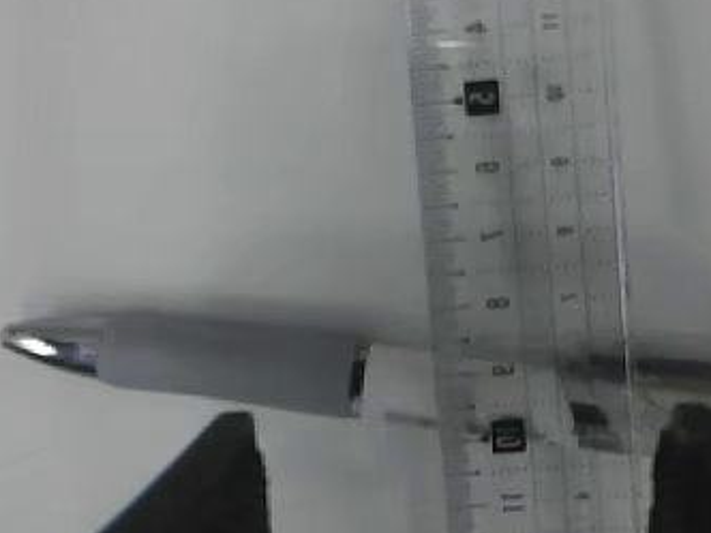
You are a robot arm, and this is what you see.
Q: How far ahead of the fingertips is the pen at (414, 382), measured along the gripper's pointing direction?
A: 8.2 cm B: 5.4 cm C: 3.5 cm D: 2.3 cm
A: C
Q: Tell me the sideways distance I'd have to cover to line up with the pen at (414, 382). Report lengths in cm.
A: Left by 0.5 cm.
